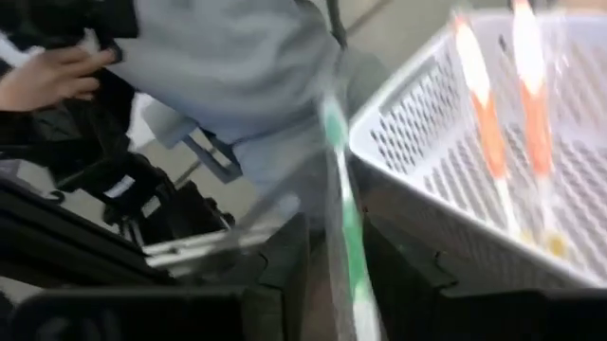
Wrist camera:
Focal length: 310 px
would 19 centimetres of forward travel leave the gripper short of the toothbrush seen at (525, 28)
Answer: No
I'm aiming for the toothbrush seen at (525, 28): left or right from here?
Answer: Right
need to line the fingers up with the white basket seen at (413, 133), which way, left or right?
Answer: Right
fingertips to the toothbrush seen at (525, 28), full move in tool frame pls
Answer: 5.4 inches to the right, 2.9 inches up, 5.1 inches forward
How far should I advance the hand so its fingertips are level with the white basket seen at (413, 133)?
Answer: About 5.8 inches
